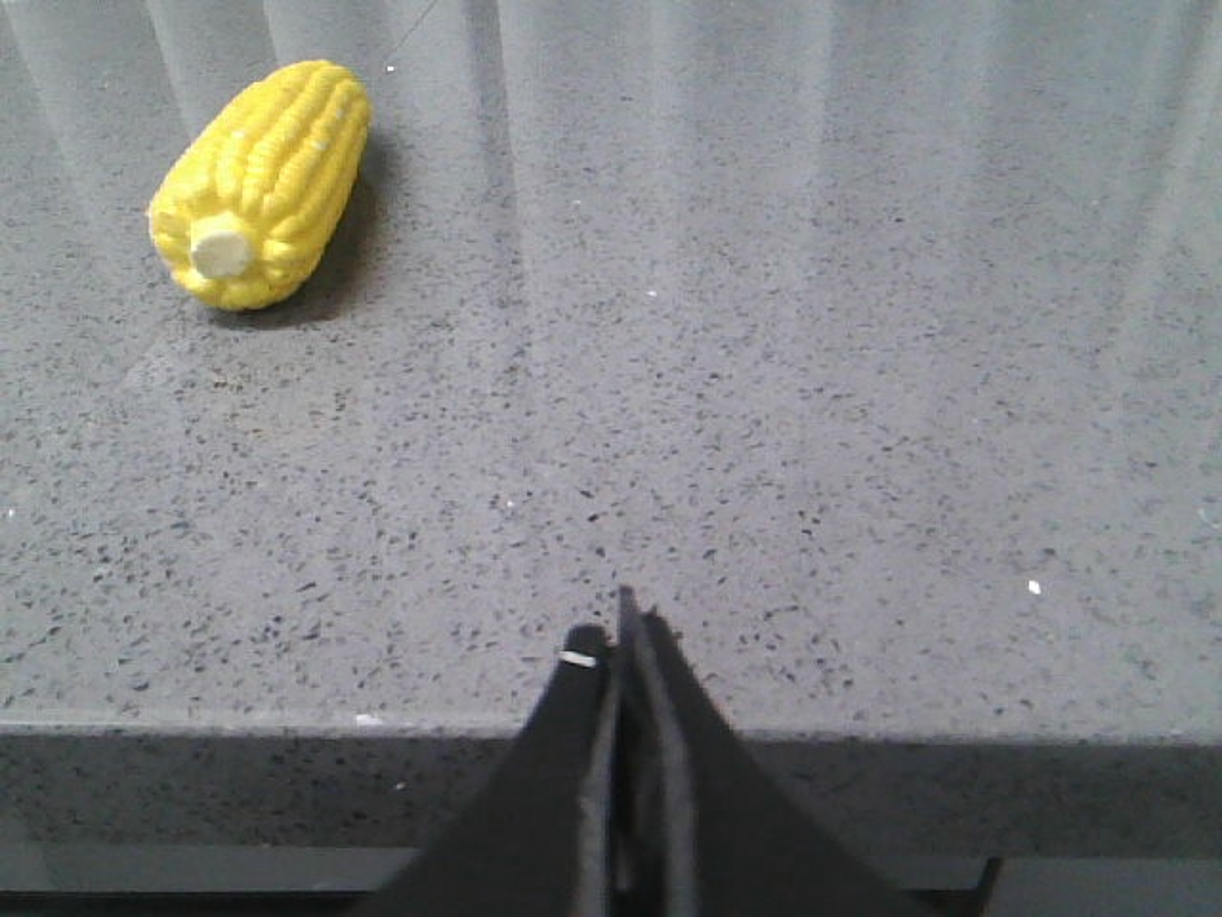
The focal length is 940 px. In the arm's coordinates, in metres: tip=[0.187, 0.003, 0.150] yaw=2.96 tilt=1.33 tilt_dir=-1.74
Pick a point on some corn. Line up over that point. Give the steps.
Corn: pixel (262, 182)
Going straight down, the gripper lands at: (646, 895)
Gap right in the image ≈ -0.101 m
Gap up in the image ≈ 0.185 m
Image right, in the arm's axes = (cos(yaw), sin(yaw)) = (cos(2.96), sin(2.96)) = (-0.984, 0.181)
Image up, in the arm's axes = (-sin(yaw), cos(yaw)) = (-0.181, -0.984)
Move = gap right × image right + gap up × image up = -0.101 × (-0.984, 0.181) + 0.185 × (-0.181, -0.984) = (0.066, -0.200) m
New position = tip + move = (0.187, 0.003) + (0.066, -0.200) = (0.253, -0.197) m
Distance to move = √(0.066² + (-0.200)²) = 0.211 m
Lined up before the move (within 0.02 m)? 0.211 ≥ 0.02, so no
